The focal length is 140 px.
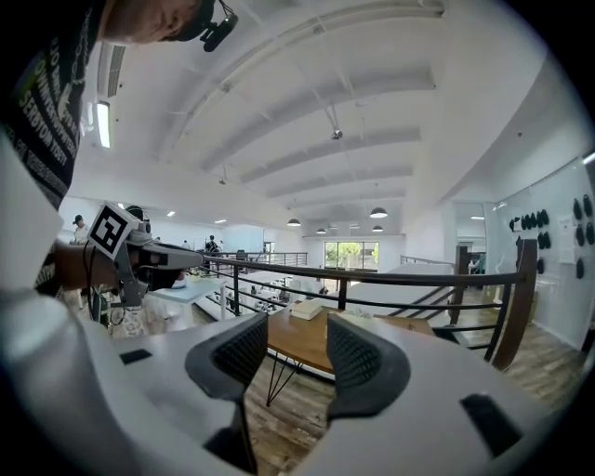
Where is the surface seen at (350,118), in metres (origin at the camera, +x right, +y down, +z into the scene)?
(1.062, -2.468, 2.156)

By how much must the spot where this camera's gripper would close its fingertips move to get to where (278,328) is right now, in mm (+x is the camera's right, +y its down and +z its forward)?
(-103, 442, 622)

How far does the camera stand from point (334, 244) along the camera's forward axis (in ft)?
21.061

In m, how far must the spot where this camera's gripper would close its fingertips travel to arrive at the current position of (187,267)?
0.205

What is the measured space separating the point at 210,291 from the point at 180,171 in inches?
169.10

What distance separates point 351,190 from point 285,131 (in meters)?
3.470

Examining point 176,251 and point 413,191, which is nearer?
point 176,251

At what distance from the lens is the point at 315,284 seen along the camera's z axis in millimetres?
8730

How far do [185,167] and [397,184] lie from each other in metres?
7.048

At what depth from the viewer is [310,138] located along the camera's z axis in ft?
9.383

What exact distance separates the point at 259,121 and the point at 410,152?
3759 millimetres

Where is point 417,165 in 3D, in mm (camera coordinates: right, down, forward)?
(3224, -2078, 2791)

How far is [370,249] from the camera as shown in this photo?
5.998m

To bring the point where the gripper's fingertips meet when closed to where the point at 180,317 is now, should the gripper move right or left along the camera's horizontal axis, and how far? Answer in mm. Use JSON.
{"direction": "left", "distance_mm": 1924}

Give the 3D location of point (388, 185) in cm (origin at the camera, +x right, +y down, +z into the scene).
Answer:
(330.8, -208.4, 440.7)

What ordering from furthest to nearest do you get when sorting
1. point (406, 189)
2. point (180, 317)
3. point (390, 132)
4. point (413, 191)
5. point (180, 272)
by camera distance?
point (406, 189) → point (413, 191) → point (390, 132) → point (180, 317) → point (180, 272)

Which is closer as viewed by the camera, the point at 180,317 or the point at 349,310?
the point at 349,310

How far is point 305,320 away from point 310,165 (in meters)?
4.257

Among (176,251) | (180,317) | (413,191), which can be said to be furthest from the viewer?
(413,191)

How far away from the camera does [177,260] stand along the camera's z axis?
0.186 m

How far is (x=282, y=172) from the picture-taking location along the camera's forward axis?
14.258 ft

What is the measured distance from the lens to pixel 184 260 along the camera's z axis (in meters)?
0.197

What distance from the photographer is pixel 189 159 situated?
3.048 meters

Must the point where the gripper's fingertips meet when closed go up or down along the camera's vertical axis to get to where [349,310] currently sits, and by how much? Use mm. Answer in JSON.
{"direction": "down", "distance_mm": 406}

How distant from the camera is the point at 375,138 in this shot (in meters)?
2.581

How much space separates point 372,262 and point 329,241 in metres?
2.217

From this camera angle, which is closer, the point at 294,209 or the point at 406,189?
the point at 406,189
